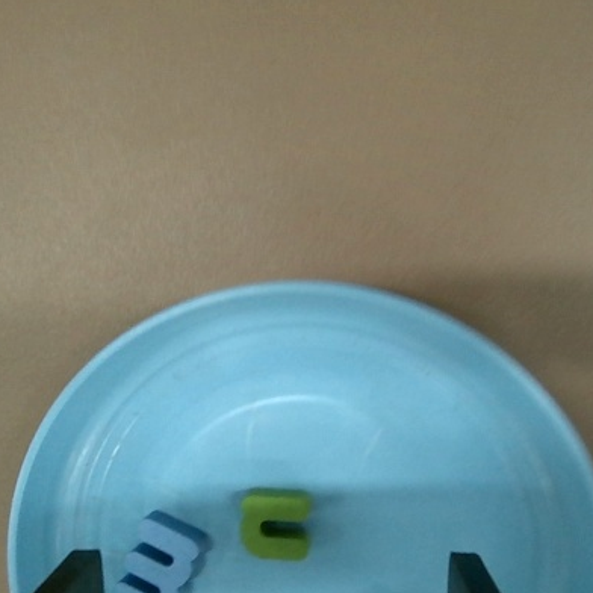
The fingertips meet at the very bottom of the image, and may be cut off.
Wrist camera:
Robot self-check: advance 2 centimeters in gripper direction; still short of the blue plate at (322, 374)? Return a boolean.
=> true
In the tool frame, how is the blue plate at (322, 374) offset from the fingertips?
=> right: 1.4 centimeters, up: 5.5 centimeters, forward: 4.3 centimeters
